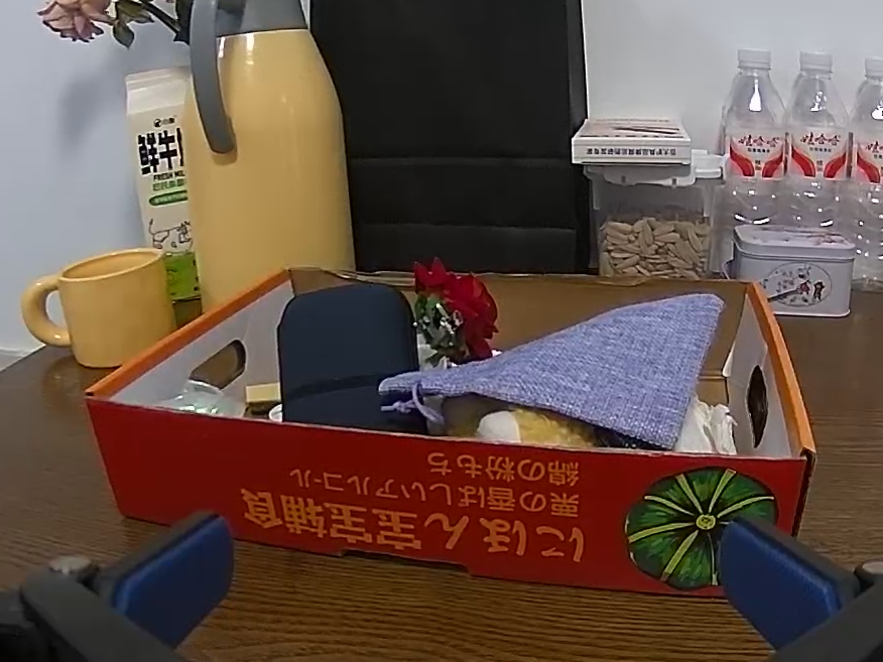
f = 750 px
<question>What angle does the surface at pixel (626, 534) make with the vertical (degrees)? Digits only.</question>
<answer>3</answer>
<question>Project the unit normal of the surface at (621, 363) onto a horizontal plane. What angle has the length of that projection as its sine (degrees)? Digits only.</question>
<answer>18</answer>
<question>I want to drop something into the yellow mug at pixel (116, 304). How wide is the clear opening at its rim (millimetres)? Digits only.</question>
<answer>83</answer>
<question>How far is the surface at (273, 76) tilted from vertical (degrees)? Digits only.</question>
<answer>19</answer>
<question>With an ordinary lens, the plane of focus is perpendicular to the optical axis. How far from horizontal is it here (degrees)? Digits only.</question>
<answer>70</answer>
